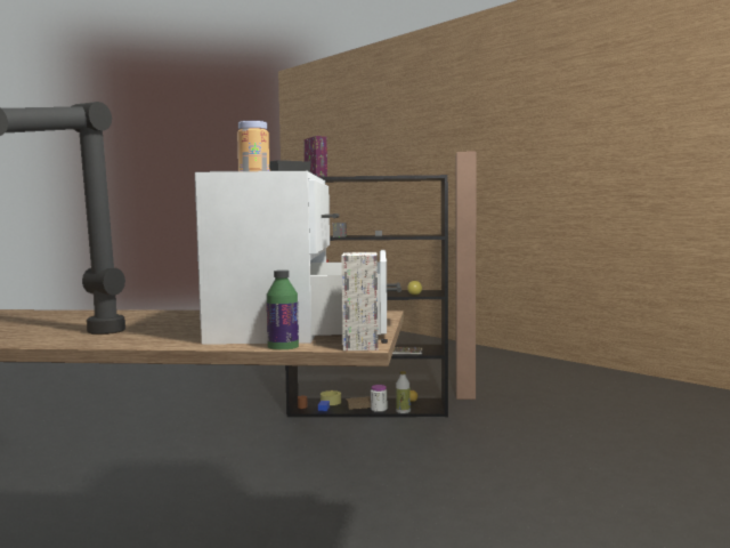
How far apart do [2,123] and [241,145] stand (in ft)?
1.45

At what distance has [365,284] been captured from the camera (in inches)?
47.75

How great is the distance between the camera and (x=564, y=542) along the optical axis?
1963mm

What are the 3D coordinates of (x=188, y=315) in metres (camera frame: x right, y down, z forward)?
(-0.466, 0.110, 1.688)

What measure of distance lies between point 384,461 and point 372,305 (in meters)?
1.59

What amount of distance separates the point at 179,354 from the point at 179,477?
145.1cm

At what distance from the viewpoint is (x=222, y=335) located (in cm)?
131.0

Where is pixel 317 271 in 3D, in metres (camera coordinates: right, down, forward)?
(-0.124, -0.007, 1.656)

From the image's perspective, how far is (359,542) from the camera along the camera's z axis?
1.99 m

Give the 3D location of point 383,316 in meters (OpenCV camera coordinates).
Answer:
(0.039, 0.089, 1.317)

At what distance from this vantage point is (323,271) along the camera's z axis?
1.66 metres

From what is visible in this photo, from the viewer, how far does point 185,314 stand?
1.71 m

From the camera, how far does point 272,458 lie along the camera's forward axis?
2694 mm

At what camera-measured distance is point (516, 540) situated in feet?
6.50

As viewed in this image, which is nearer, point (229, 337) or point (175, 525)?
point (229, 337)

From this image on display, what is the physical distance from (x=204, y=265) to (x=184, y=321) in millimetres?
353

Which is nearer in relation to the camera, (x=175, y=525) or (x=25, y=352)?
(x=25, y=352)

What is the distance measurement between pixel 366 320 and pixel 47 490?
1850mm

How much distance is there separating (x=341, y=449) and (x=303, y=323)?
162.2cm

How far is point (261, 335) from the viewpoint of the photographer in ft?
4.29
